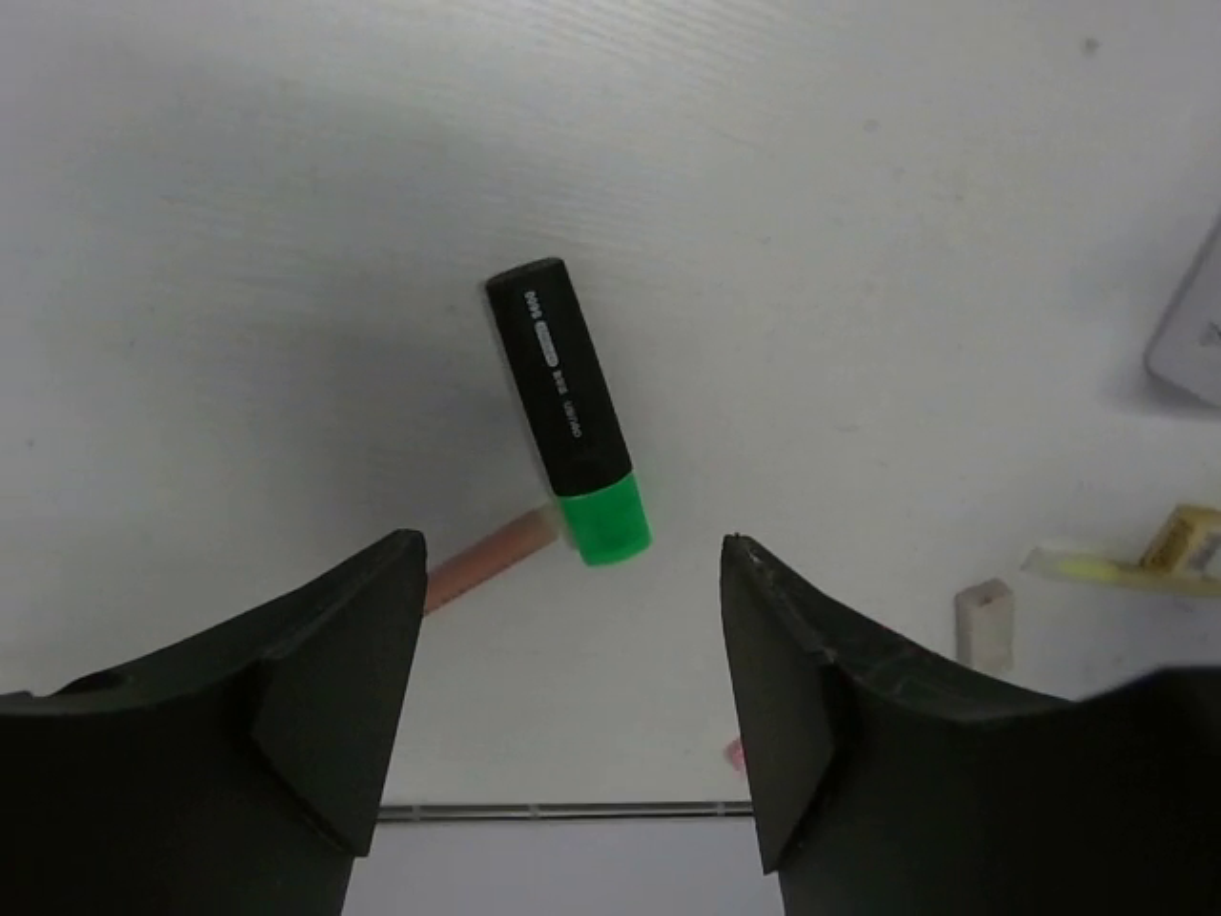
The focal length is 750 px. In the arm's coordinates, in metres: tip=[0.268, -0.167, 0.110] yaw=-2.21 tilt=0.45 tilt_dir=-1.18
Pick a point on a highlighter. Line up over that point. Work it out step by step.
Highlighter: at (565, 413)
Going straight down, the gripper lands at: (508, 378)
Error right in the picture ≈ 0.016 m
Error up in the picture ≈ -0.010 m
Picture right, in the arm's axes = (cos(yaw), sin(yaw)) = (cos(-2.21), sin(-2.21)) = (-0.597, -0.803)
Picture up, in the arm's axes = (-sin(yaw), cos(yaw)) = (0.803, -0.597)
Move = error right * picture right + error up * picture up = 0.016 * (-0.597, -0.803) + (-0.010) * (0.803, -0.597) = (-0.018, -0.007) m
New position = tip + move = (0.268, -0.167) + (-0.018, -0.007) = (0.250, -0.174) m
Length of the move = sqrt((-0.018)^2 + (-0.007)^2) = 0.019 m
Lined up already (within 0.02 m)? 0.019 < 0.02, so yes
